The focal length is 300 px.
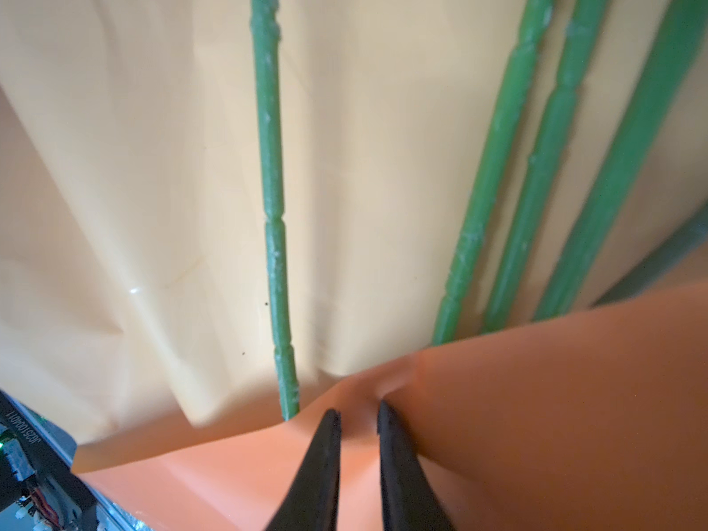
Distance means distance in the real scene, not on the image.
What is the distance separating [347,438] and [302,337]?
34mm

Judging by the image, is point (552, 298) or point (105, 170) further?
point (105, 170)

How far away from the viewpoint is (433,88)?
2.41 inches

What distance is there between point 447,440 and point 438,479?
0.046ft

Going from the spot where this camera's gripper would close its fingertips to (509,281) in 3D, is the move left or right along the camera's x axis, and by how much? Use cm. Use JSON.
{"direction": "right", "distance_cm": 3.6}

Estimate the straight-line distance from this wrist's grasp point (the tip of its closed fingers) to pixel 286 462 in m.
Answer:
0.044

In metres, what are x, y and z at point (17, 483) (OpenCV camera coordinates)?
(-0.284, 0.172, 0.260)

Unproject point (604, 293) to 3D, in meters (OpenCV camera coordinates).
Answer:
(0.053, 0.005, 0.062)

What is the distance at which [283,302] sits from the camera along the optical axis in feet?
0.319

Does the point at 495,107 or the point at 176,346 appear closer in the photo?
the point at 495,107

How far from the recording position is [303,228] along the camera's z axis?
86mm

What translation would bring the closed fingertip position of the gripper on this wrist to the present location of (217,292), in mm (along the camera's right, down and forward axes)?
(-49, -39, 12)

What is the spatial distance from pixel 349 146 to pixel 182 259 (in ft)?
0.239

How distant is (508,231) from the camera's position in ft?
0.219

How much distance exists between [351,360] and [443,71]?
0.251ft

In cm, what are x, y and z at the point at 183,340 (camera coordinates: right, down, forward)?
(-6.9, 2.8, 12.2)

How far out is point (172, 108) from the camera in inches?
3.31

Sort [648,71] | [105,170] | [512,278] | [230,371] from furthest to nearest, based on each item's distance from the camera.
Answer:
[230,371], [105,170], [512,278], [648,71]

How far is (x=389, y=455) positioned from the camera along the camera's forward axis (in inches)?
2.94

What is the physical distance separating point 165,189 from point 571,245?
0.372 feet

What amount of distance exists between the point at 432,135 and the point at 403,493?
71 millimetres

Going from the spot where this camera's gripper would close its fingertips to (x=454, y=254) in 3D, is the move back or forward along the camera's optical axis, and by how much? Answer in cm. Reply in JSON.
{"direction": "back", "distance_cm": 2.3}

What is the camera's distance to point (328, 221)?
3.21 inches

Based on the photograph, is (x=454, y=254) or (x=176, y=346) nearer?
(x=454, y=254)

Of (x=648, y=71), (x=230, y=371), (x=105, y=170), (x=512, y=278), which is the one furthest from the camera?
(x=230, y=371)

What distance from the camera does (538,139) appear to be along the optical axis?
0.058 metres

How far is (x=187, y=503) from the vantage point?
0.552 feet
